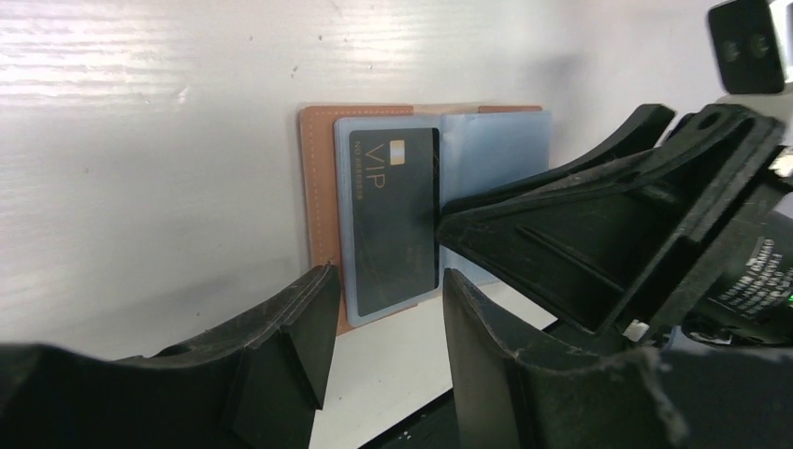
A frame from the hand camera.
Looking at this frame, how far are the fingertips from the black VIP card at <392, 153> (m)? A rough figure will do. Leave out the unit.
0.07
